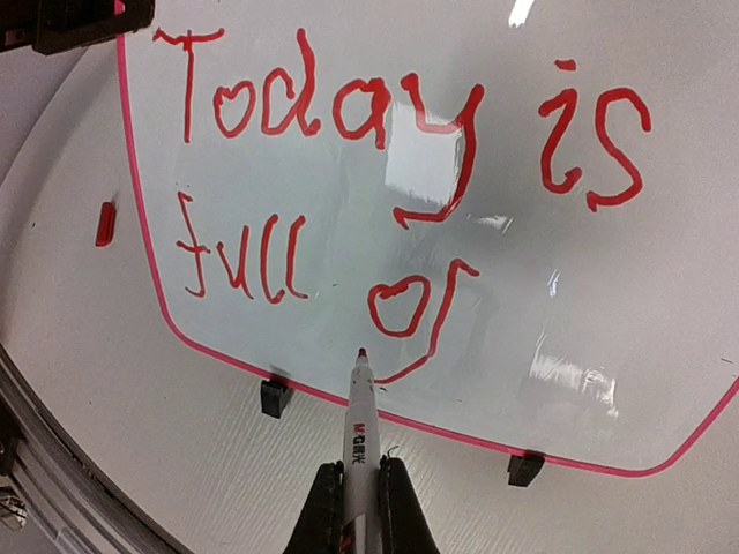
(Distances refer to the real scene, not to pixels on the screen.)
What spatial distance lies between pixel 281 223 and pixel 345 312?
55 millimetres

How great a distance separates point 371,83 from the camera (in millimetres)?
138

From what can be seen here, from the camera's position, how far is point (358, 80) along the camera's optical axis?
0.14 meters

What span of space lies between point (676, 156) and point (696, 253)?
4.3cm

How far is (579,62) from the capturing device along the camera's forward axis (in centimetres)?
10.8

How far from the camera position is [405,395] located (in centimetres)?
21.6

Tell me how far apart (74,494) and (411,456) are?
313mm

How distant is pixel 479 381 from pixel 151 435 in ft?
0.84

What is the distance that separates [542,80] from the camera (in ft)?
0.38

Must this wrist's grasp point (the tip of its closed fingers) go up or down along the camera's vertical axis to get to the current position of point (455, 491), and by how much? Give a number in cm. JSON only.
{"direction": "down", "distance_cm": 9.2}

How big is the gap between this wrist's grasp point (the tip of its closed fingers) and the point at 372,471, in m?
0.004

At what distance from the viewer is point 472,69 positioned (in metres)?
0.12

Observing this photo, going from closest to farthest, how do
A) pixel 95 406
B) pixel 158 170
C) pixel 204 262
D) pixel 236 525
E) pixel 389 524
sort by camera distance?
pixel 389 524, pixel 158 170, pixel 204 262, pixel 236 525, pixel 95 406

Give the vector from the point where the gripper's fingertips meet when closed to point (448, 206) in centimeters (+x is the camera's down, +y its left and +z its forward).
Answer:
(-8.0, -3.5, 6.0)

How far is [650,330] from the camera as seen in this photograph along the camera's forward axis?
0.15 m

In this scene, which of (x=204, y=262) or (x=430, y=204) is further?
(x=204, y=262)

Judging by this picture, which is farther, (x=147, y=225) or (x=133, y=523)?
(x=133, y=523)

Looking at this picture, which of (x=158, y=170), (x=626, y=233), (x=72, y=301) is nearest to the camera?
(x=626, y=233)

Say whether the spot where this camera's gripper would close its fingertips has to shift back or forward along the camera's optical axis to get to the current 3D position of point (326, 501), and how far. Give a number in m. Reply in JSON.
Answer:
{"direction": "back", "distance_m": 0.020}

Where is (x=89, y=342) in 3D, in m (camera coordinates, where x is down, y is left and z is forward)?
(0.059, 0.250, 0.302)

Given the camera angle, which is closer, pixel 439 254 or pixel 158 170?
pixel 439 254

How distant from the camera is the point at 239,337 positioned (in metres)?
0.24

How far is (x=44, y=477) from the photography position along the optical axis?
0.27m

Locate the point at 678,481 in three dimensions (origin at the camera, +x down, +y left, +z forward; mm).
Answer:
(156, -241, 208)

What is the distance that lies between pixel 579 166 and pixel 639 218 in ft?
0.11

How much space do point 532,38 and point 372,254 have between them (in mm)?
112

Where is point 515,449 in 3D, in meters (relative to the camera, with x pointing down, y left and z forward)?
(0.102, -0.091, 0.209)
